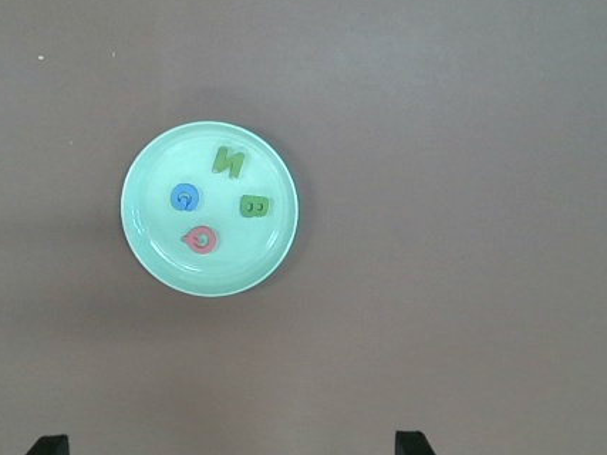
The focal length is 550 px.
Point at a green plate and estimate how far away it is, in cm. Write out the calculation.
Location: (211, 196)
Endpoints: (121, 209), (297, 209)
Apparent size = 297 - 121 = 176 px
Actual size ~ 19.8 cm
Distance from the camera = focal length * actual size / apparent size = 550 * 19.8 / 176 = 61.9 cm
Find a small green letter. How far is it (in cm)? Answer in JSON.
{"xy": [223, 161], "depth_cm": 62.6}
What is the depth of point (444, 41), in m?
0.599
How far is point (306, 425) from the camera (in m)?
0.697
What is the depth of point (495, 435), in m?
0.697
